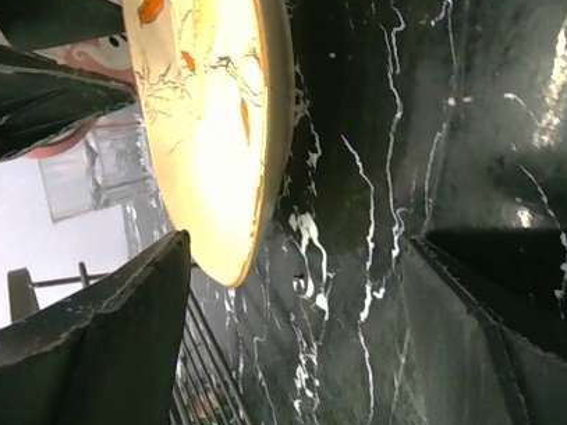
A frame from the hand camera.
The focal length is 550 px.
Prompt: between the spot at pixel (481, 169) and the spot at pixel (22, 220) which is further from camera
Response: I think the spot at pixel (22, 220).

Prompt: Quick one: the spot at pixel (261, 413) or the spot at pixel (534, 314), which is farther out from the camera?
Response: Looks like the spot at pixel (261, 413).

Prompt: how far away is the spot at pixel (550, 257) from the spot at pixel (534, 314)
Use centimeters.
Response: My estimate is 2.6 centimeters.

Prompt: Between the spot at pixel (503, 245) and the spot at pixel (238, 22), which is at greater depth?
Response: I'd go with the spot at pixel (238, 22).

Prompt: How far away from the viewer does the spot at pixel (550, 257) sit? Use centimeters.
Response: Roughly 11.0 centimeters from the viewpoint.

